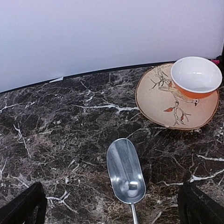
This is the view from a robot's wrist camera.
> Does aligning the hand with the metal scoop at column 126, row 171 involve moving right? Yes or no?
Yes
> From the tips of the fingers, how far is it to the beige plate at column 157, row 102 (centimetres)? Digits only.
29.5
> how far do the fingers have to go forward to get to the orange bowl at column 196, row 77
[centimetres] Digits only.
27.8
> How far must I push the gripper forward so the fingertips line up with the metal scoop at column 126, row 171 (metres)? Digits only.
0.129
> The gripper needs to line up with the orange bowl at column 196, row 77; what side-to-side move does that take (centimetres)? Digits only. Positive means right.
+19.9
